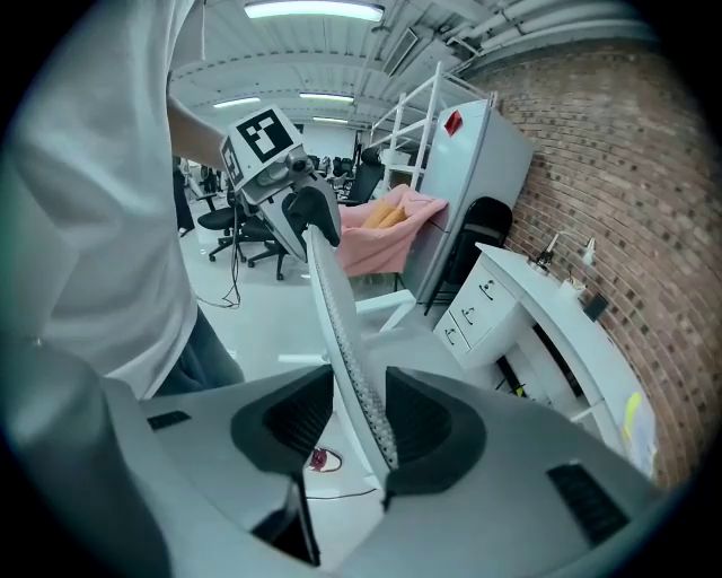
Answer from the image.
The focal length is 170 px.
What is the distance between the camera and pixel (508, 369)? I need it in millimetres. It's about 941 millimetres away.
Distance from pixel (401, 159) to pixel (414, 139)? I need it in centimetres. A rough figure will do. Roughly 37 centimetres.
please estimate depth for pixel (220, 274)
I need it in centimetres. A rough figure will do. Roughly 135 centimetres.
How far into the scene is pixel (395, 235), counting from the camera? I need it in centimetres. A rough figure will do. Close to 103 centimetres.
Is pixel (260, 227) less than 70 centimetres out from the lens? no
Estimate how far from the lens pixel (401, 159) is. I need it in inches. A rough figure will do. Roughly 81 inches.
